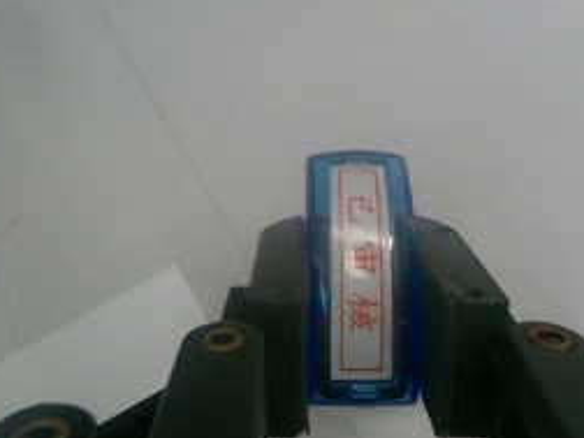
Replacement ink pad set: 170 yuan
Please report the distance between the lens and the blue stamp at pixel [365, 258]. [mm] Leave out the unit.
86

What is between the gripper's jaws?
a blue stamp

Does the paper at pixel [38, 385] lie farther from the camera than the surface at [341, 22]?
No.

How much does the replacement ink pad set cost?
The replacement ink pad set costs 170 yuan.

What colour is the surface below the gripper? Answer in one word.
White

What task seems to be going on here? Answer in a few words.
picking up or placing an object

